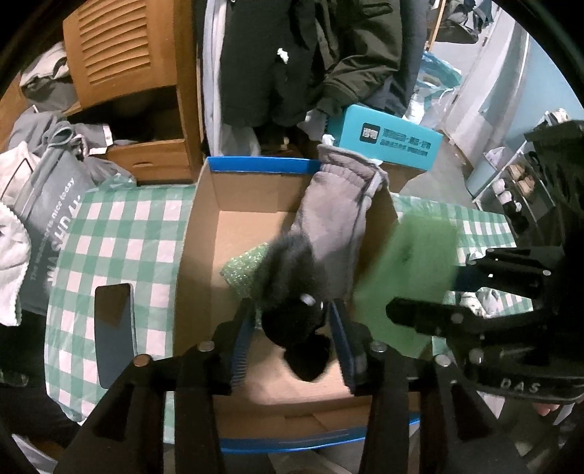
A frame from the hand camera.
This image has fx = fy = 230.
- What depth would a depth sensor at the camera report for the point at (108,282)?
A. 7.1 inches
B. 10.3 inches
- B
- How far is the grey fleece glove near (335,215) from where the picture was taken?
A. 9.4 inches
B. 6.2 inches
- A
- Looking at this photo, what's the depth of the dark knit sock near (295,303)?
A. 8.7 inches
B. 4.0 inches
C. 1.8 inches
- B
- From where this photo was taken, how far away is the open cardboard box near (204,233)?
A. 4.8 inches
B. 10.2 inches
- B
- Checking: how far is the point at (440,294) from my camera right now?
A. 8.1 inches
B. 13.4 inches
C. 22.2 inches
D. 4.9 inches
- D
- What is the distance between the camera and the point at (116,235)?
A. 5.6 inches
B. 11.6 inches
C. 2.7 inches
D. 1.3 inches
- B
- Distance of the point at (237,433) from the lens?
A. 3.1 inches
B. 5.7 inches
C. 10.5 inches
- B
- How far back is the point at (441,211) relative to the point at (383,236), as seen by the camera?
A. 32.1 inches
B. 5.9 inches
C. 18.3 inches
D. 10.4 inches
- B
